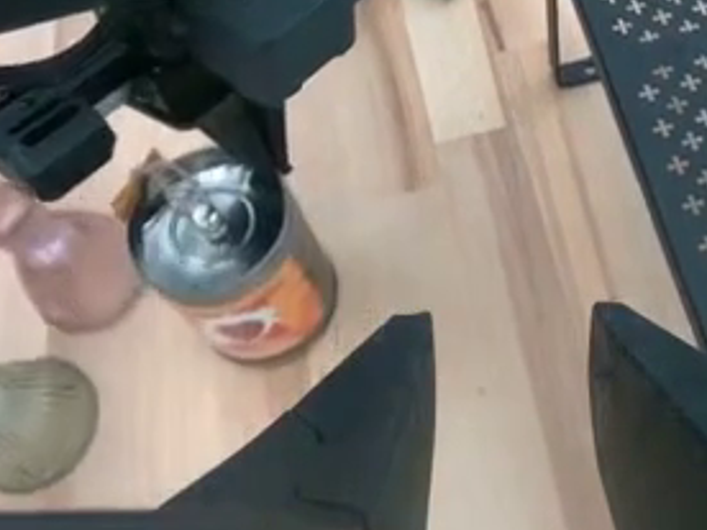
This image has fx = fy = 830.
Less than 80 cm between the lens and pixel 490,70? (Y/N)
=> Y
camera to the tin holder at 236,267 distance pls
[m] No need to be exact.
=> about 0.36 m
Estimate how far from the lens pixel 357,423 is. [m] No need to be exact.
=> about 0.07 m
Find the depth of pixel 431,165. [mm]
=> about 464 mm
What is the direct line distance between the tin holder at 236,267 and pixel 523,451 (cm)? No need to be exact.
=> about 16 cm
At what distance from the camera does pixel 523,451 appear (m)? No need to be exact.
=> about 0.40 m
